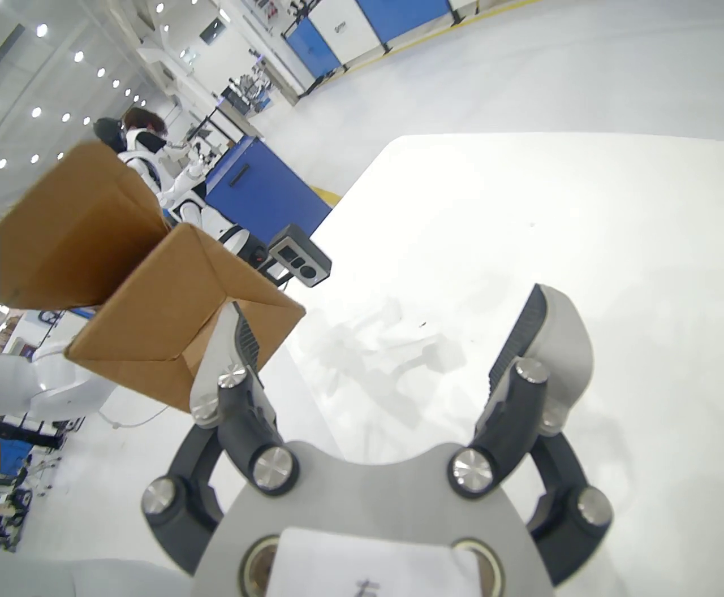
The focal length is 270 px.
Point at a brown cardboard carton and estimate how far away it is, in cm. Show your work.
Position in the image: (147, 341)
Endpoints: (138, 391), (241, 260)
Apparent size = √((241 - 138)² + (391 - 260)²) = 167 px
Actual size ≈ 8.4 cm
Distance from the camera = focal length × actual size / apparent size = 270 × 8.4 / 167 = 13.6 cm
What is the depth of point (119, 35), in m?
4.349
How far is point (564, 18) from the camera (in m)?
1.836
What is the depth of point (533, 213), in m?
0.390
